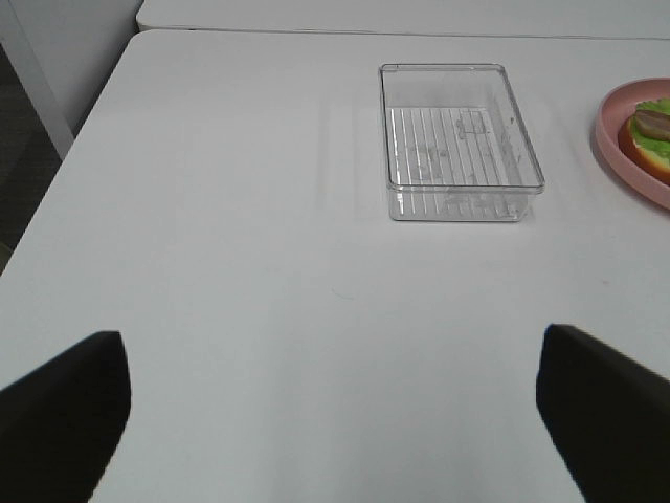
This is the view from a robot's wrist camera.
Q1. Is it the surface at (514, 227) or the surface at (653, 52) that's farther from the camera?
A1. the surface at (653, 52)

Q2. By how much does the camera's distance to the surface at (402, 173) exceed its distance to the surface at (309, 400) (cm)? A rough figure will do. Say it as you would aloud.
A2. sixteen centimetres

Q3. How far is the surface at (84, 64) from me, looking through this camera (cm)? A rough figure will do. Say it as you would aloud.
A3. sixty-one centimetres

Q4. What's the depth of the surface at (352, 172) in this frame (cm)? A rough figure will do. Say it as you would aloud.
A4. fifty-two centimetres

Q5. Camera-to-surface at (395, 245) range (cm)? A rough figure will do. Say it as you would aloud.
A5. forty-six centimetres

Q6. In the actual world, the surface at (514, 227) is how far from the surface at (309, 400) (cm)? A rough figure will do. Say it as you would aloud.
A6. twenty-five centimetres

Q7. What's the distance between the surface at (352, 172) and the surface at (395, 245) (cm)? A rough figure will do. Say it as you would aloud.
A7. ten centimetres

